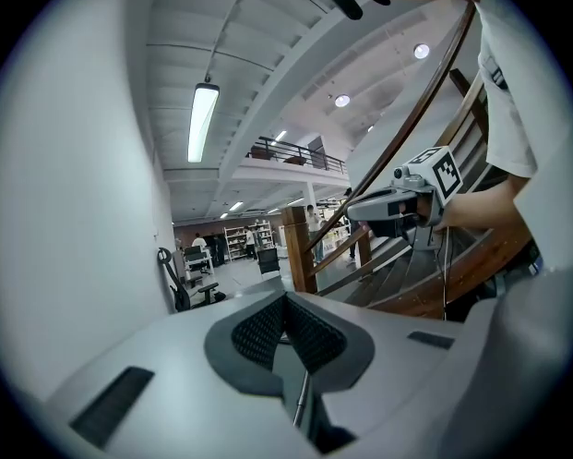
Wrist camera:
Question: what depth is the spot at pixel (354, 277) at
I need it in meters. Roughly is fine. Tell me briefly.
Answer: About 0.8 m from the camera.

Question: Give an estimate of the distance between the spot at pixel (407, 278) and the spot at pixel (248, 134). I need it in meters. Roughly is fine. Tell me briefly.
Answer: About 2.3 m.

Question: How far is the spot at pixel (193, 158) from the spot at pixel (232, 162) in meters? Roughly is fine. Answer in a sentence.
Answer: I'd say 0.8 m.

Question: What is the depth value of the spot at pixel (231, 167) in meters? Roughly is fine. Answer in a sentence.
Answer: It's about 2.4 m away.

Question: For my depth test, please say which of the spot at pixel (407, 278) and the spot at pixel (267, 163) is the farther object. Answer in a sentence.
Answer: The farther one is the spot at pixel (267, 163).

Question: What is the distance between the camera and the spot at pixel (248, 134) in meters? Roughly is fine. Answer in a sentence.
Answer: The depth is 1.6 m.

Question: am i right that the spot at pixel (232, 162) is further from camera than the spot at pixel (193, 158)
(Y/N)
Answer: Y

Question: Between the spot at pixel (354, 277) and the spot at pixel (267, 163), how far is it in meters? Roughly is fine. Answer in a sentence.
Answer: It comes to 3.3 m.

